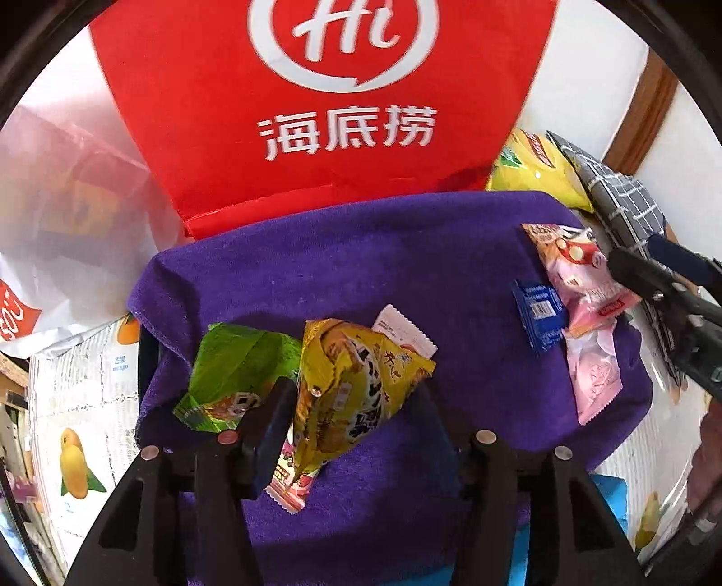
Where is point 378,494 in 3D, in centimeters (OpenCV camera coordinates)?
(1.2, 9.8, 12.7)

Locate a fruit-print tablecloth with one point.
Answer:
(77, 406)

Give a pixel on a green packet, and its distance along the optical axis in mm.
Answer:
(235, 374), 104 mm

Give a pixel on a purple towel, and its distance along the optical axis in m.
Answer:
[361, 262], 0.186 m

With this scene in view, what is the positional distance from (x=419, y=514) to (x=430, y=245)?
177mm

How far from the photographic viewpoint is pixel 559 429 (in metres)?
0.138

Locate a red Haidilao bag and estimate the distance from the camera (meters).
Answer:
(316, 104), 0.107 meters

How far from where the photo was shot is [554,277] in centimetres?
15.1

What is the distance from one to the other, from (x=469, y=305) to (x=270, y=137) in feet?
0.519

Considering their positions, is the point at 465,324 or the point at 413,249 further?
the point at 413,249

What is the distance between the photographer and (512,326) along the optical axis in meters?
0.169

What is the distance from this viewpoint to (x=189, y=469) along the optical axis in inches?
2.56

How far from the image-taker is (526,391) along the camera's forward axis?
0.493 ft

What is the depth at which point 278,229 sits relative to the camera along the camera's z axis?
0.534 feet

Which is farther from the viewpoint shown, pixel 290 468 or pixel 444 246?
pixel 444 246

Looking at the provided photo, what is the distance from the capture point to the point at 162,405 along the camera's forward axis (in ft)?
0.384

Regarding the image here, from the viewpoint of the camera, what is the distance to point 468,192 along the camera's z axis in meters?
0.179

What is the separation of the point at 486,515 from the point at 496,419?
11.3cm

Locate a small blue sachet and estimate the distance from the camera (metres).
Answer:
[537,316], 0.157 metres

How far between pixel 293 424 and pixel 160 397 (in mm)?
83

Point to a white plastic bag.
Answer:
(68, 226)

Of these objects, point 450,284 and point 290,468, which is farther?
point 450,284

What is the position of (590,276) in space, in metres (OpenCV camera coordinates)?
(0.149, -0.023, 0.128)
